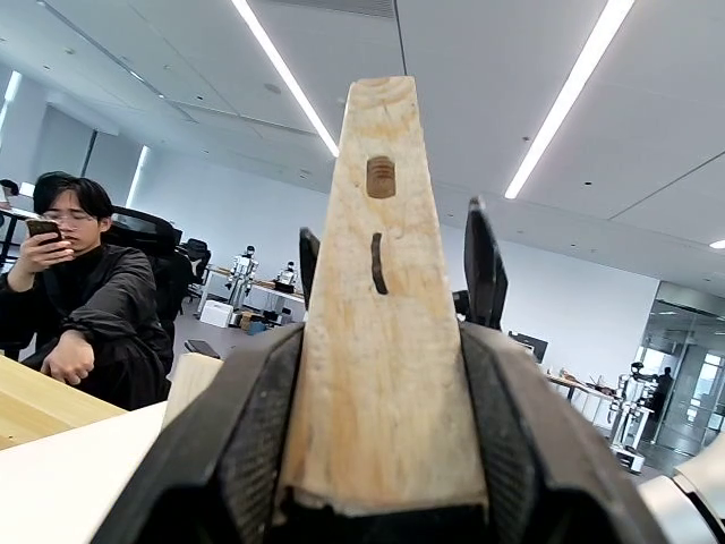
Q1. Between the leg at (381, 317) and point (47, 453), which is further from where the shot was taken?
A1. point (47, 453)

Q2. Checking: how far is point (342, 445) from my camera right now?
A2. 75 mm

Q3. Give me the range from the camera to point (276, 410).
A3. 71 mm

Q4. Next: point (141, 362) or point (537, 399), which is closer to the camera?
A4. point (537, 399)

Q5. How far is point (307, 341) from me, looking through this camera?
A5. 88 mm

